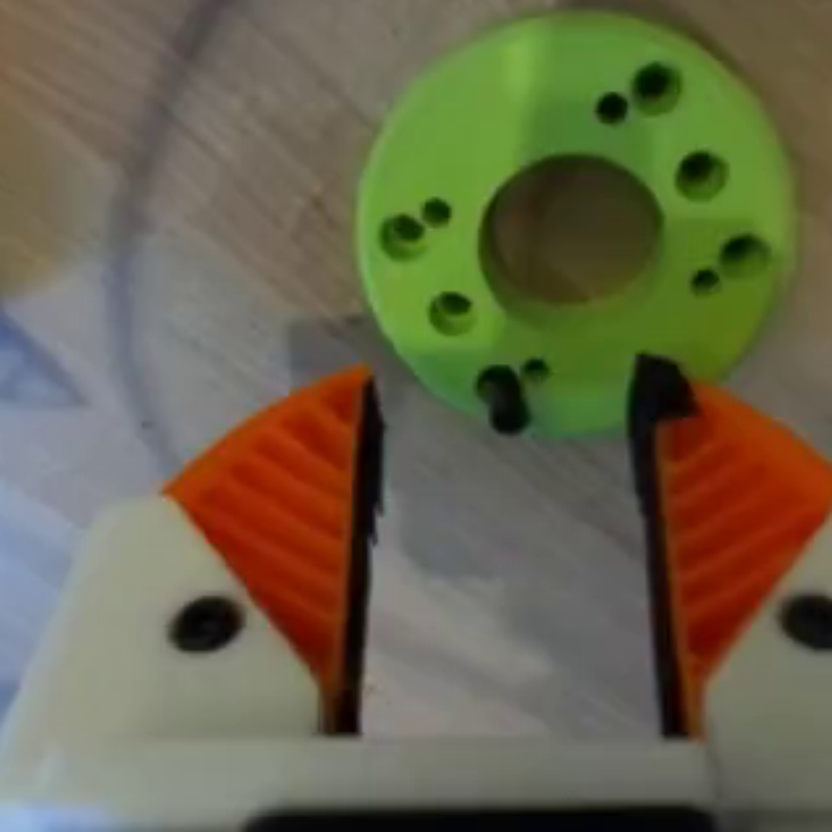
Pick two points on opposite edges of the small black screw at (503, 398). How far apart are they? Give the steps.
True span ≈ 1.5 cm
Endpoints: (491, 369), (518, 432)
Span in the image = √((518 - 491)² + (432 - 369)²) = 69 px
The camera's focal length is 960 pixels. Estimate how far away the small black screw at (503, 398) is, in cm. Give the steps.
Depth = focal length × true span / span in the image = 960 × 1.5 / 69 = 20.9 cm
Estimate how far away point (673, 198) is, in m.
0.195
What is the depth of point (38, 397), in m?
0.242
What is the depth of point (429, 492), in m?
0.248
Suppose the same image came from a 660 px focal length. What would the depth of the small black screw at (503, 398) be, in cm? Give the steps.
Depth = focal length × true span / span in the image = 660 × 1.5 / 69 = 14.3 cm
